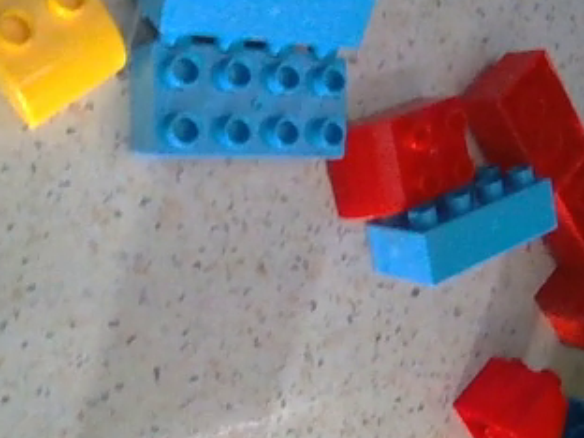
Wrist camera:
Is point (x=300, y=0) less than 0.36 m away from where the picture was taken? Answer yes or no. yes
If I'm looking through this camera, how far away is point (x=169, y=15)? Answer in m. 0.187
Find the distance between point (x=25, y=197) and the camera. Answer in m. 0.202
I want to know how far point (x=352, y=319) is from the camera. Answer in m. 0.263
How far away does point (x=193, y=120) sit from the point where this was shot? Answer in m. 0.200
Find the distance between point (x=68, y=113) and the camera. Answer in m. 0.205
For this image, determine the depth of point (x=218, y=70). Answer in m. 0.206
